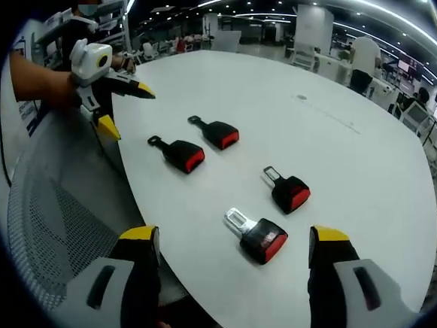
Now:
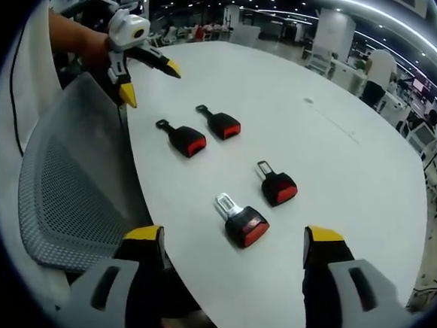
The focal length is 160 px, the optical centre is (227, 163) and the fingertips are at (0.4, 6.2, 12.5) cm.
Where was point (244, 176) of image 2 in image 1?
[251, 185]
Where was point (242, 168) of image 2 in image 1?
[248, 176]
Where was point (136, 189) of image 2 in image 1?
[136, 215]
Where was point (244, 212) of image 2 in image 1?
[259, 226]
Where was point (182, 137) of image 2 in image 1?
[178, 152]
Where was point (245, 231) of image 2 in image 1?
[263, 247]
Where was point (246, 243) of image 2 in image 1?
[266, 258]
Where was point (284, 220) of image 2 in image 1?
[302, 227]
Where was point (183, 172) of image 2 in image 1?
[185, 190]
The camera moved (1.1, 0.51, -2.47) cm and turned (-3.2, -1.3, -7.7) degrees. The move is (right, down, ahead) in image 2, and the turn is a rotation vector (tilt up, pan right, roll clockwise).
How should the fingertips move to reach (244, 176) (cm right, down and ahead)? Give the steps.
Match in image 1: (251, 185)
Lens distortion: small
Without the rotation = (251, 185) rotated by (3.2, 1.3, 7.7) degrees = (252, 179)
Parallax in x = 252 − 244 = 8 px, too small to triangulate
Depth by eye ≈ 29.5 cm
Right of the camera ≈ 3.0 cm
Down from the camera ≈ 2.5 cm
Offset = (right, down, depth) − fingertips = (3.0, 2.5, 29.5) − (0.4, 6.2, 12.5) = (2.6, -3.7, 17.0) cm
Between the fingers? no
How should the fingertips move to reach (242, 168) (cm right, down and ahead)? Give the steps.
Match in image 1: (248, 176)
Lens distortion: small
Without the rotation = (248, 176) rotated by (3.2, 1.3, 7.7) degrees = (250, 170)
Parallax in x = 250 − 242 = 8 px, too small to triangulate
Depth by eye ≈ 30.7 cm
Right of the camera = (x − centre x) × depth / focal length = (242 − 227) × 30.7 / 160 = 2.9 cm
Down from the camera = (y − centre y) × depth / focal length = (168 − 163) × 30.7 / 160 = 1.0 cm
Offset = (right, down, depth) − fingertips = (2.9, 1.0, 30.7) − (0.4, 6.2, 12.5) = (2.5, -5.2, 18.2) cm
Between the fingers? no
